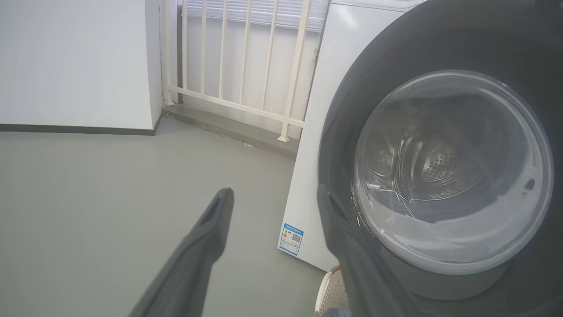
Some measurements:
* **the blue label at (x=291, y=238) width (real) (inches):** 2.8
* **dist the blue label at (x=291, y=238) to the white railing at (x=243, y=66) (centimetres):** 134.0
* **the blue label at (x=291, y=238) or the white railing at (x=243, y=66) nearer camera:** blue label
